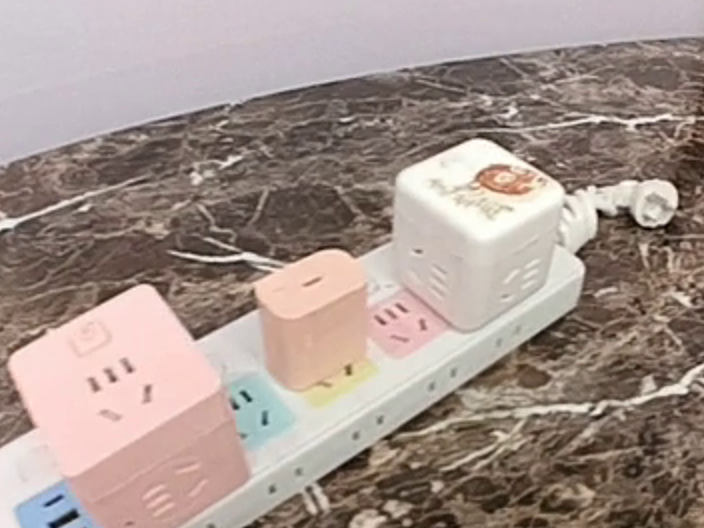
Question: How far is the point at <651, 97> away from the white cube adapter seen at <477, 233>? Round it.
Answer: 39 centimetres.

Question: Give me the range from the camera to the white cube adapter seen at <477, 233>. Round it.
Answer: 26 centimetres.

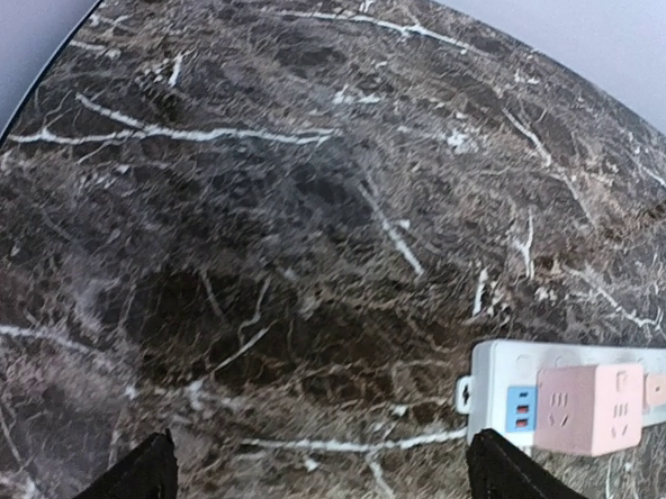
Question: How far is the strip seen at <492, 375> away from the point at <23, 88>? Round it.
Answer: 46 centimetres.

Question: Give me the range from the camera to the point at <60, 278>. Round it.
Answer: 22 centimetres.

